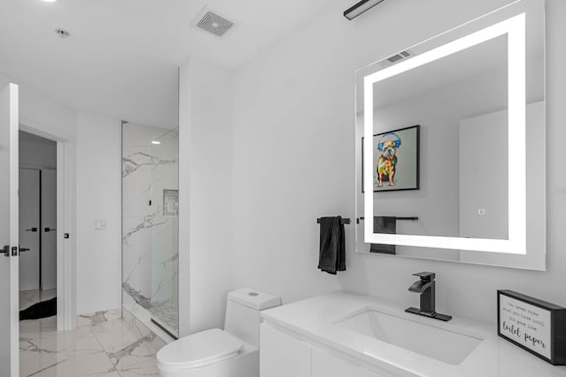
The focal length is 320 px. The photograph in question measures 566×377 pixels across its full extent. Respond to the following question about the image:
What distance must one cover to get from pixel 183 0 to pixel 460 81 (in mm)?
1496

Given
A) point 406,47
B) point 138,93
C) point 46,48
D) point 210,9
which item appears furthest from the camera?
point 138,93

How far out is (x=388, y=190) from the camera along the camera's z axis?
5.12ft

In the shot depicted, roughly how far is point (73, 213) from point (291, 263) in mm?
2712

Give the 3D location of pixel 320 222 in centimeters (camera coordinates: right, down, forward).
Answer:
(20, 19, 176)

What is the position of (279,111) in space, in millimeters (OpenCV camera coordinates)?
(-24, -522, 2178)

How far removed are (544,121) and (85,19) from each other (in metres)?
2.36

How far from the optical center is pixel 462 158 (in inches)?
51.1

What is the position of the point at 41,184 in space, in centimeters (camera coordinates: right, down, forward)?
(-383, -6, 502)

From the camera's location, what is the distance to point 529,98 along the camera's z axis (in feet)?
3.69

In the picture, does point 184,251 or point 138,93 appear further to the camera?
point 138,93

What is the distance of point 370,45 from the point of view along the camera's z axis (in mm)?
1649

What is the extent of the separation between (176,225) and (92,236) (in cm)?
128

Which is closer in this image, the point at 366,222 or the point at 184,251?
the point at 366,222

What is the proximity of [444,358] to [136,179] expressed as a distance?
371 centimetres

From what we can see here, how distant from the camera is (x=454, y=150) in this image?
1325mm

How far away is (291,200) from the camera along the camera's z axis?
208cm

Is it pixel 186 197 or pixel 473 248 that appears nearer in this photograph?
pixel 473 248

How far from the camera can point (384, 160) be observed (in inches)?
61.7

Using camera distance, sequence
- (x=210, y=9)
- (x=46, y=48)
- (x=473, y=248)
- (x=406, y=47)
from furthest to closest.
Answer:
(x=46, y=48), (x=210, y=9), (x=406, y=47), (x=473, y=248)

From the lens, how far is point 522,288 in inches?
44.3

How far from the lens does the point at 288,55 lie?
213 cm

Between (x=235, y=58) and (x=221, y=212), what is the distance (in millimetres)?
1185
